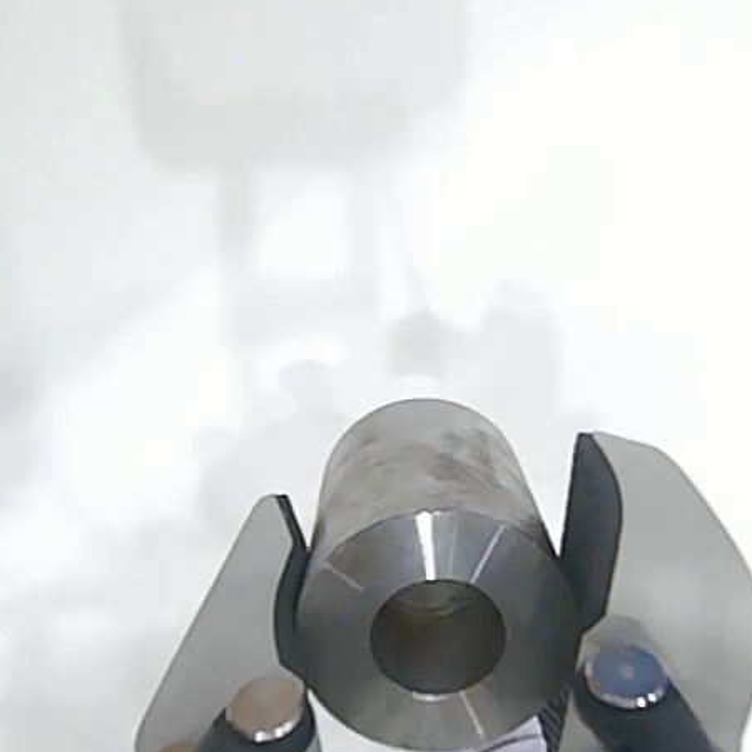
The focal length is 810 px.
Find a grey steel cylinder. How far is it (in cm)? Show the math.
Position in the image: (436, 610)
Endpoints: (298, 626), (546, 531)
Size in the image = sqrt((546 - 298)^2 + (626 - 531)^2) = 266 px
Real size: about 3.4 cm
Depth = focal length * real size / size in the image = 810 * 3.4 / 266 = 10.4 cm
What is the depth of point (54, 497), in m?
0.188
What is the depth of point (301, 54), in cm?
16.7
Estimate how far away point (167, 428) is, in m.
0.187
